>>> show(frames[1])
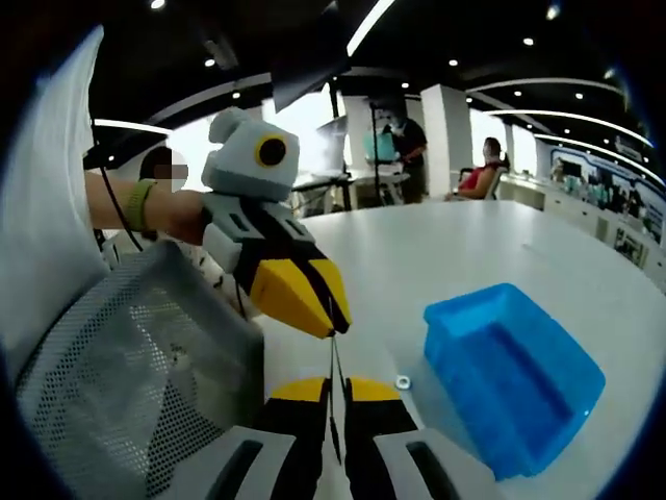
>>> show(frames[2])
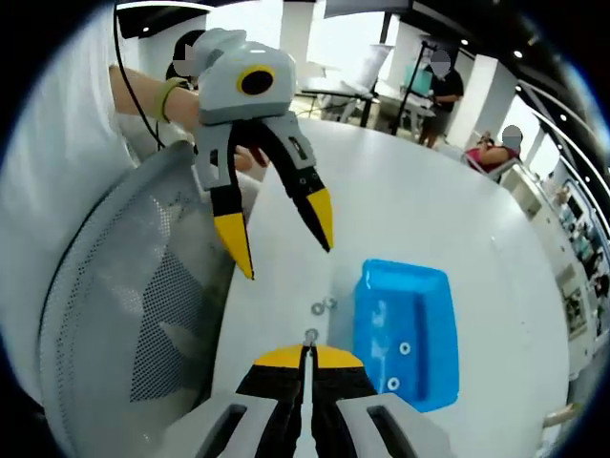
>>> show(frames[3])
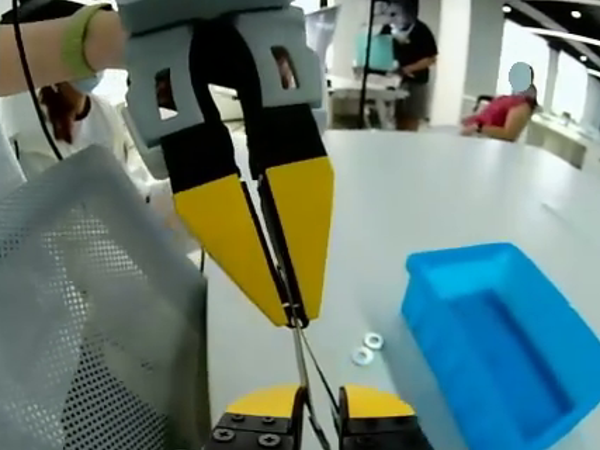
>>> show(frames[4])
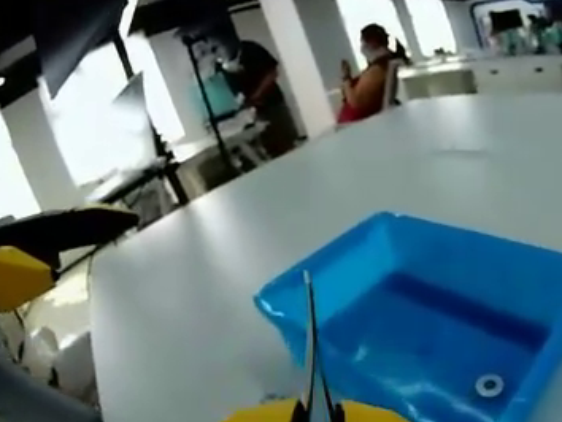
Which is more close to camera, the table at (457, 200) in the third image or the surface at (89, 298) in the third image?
The surface at (89, 298) in the third image
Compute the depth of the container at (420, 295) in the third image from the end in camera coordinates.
Approximately 0.239 meters
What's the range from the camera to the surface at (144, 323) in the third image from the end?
Approximately 0.143 meters
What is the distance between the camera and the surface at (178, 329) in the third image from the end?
Approximately 0.177 meters
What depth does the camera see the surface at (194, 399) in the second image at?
Approximately 0.146 meters
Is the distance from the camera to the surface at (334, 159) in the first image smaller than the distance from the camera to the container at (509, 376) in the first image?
No
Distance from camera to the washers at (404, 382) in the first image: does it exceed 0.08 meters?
Yes
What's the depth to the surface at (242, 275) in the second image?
Approximately 0.244 meters
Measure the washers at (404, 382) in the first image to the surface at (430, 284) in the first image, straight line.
Approximately 0.170 meters
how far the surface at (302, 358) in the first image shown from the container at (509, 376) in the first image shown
Approximately 0.211 meters
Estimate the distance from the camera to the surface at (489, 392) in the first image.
Approximately 0.097 meters
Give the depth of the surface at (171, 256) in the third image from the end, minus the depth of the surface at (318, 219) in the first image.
-0.482 meters
